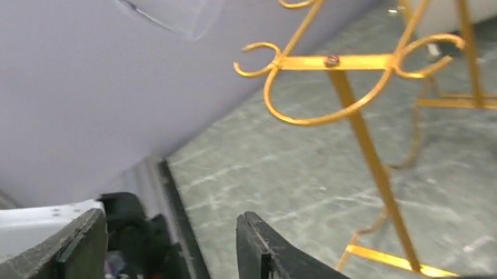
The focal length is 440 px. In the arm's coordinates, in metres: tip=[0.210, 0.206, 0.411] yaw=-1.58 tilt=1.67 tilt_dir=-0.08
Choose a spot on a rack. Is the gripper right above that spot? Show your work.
Rack: pixel (358, 66)
Where the gripper would land: below the image
Error right in the image ≈ 0.076 m
Error up in the image ≈ 0.133 m
Image right, in the arm's axes = (cos(yaw), sin(yaw)) = (cos(-1.58), sin(-1.58)) = (-0.009, -1.000)
Image up, in the arm's axes = (-sin(yaw), cos(yaw)) = (1.000, -0.009)
Move = error right · image right + error up · image up = 0.076 · (-0.009, -1.000) + 0.133 · (1.000, -0.009) = (0.132, -0.077) m
Goal = tip + move = (0.210, 0.206) + (0.132, -0.077) = (0.342, 0.129) m
Length of the move = √(0.132² + (-0.077)²) = 0.153 m
Lined up (within 0.02 m)? 0.153 ≥ 0.02, so no
